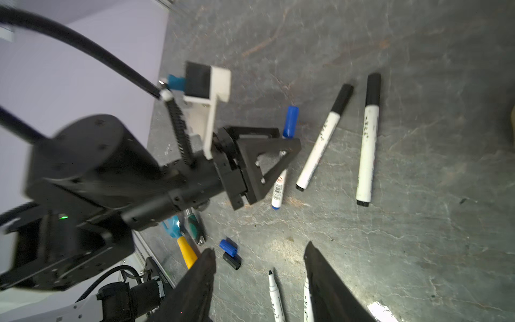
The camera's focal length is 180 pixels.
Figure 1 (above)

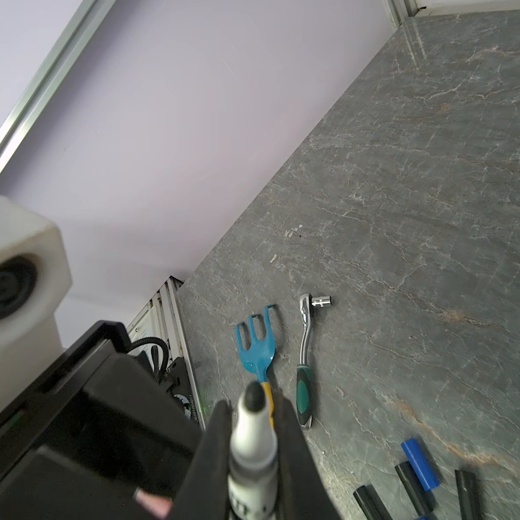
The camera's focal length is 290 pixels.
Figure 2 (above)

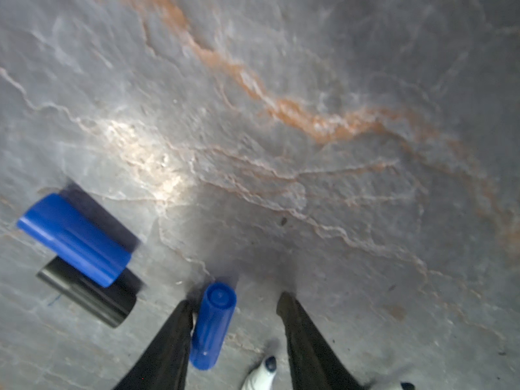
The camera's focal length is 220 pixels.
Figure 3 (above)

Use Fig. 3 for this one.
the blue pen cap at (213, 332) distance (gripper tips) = 0.5 inches.
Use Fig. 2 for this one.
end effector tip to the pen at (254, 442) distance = 1.2 inches.
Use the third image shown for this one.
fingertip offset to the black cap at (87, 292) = 2.1 inches to the left, then 0.8 inches up, then 0.2 inches back.
